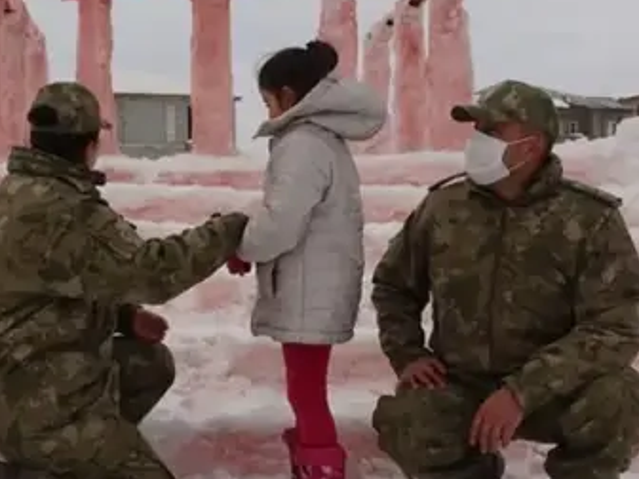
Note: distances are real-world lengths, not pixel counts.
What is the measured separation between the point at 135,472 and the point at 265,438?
0.80 meters

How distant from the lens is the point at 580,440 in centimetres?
301

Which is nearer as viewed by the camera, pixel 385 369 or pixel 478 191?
pixel 478 191

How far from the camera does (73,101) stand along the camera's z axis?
3.07m

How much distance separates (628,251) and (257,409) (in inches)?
56.7

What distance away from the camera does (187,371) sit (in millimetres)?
4220

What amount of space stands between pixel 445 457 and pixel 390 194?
3.59 meters

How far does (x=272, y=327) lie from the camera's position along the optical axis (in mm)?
3173

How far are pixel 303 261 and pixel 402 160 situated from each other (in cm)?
485

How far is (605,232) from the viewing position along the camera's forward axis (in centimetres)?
311

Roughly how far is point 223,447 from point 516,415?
1190mm

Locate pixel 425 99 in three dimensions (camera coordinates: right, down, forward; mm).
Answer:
(1177, -1566, 12392)

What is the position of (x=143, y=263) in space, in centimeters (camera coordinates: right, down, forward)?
(-48, 7, 297)

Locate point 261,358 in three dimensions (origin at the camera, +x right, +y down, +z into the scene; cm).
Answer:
(-23, 47, 429)

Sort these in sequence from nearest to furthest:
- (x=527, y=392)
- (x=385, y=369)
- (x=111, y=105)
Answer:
(x=527, y=392)
(x=385, y=369)
(x=111, y=105)

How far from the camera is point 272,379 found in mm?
4226

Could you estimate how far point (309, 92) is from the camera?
10.5 feet

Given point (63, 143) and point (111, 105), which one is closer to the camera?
point (63, 143)

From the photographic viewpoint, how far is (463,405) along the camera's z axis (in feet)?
10.4

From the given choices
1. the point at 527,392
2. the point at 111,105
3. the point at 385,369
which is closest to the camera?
the point at 527,392

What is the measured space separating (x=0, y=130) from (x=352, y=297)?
9410 mm

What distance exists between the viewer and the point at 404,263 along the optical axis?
11.2 feet

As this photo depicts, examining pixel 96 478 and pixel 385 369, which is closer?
pixel 96 478
